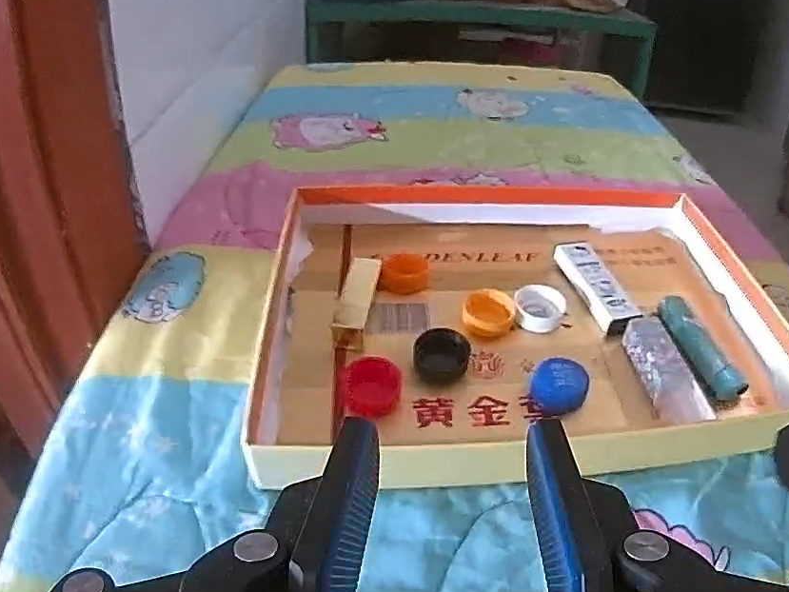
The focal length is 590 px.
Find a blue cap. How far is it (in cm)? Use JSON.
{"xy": [558, 383], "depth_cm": 29.3}
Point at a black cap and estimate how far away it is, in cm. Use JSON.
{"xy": [442, 351], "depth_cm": 31.2}
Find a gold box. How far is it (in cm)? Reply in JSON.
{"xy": [357, 301], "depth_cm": 32.0}
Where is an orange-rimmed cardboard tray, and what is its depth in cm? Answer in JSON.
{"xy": [752, 286], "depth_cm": 35.2}
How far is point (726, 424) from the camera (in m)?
0.255
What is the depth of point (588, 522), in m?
0.087
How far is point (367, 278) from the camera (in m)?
0.335
